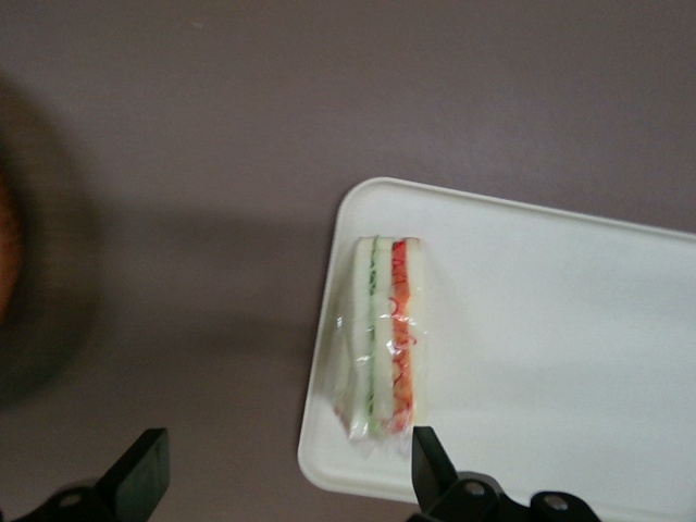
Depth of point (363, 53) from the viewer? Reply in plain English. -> That's 0.310 m.
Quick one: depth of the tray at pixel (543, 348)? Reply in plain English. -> Around 0.350 m.
